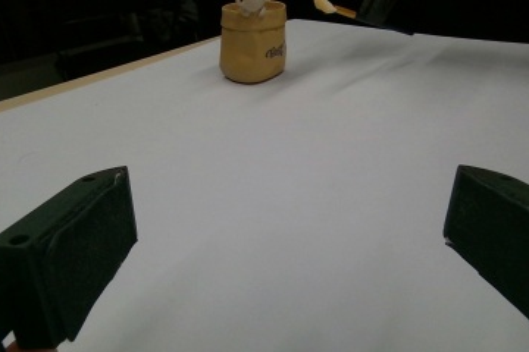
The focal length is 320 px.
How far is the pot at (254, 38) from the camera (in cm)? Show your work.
Actual size ~ 7.5 cm
Edge pixels: (221, 40), (286, 42)
Apparent size = sqrt((286 - 221)**2 + (42 - 40)**2) = 65 px
Distance = focal length * actual size / apparent size = 320 * 7.5 / 65 = 36.9 cm
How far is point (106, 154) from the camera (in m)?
0.266
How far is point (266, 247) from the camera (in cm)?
18.3
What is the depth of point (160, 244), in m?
0.187
